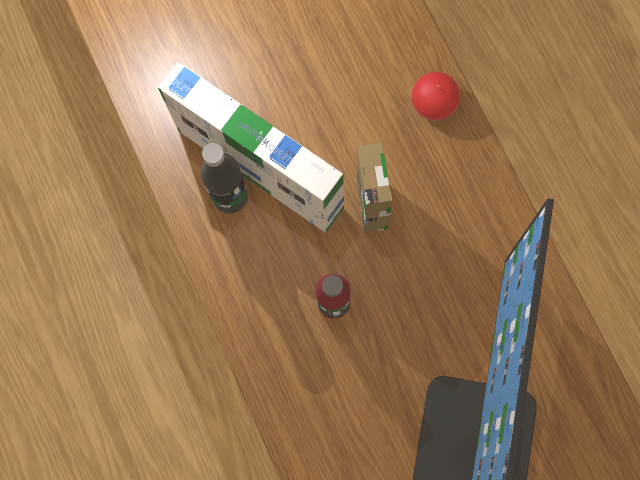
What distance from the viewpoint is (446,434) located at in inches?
65.29

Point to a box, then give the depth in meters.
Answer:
(255, 147), 1.569 meters

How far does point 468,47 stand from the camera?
2.556 meters

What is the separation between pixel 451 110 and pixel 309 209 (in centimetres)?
28.8

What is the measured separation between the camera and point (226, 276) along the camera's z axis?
68.22 inches

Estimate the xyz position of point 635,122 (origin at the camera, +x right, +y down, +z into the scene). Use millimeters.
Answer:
(731, -272, 2504)

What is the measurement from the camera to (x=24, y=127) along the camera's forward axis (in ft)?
8.336

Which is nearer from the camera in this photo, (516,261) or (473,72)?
(516,261)

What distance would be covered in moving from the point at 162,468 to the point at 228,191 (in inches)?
37.18

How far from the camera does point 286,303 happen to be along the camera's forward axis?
5.645 ft

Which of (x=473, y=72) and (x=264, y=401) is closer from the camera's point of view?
(x=264, y=401)

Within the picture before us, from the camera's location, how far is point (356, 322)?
1.711 meters

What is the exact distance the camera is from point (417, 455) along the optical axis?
1.653m

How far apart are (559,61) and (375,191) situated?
113.9 centimetres

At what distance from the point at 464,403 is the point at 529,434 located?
4.27 inches

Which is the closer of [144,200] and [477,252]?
[477,252]

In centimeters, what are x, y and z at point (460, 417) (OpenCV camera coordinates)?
(21.6, 27.3, 166.4)

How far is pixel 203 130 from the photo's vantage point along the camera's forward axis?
5.422 feet
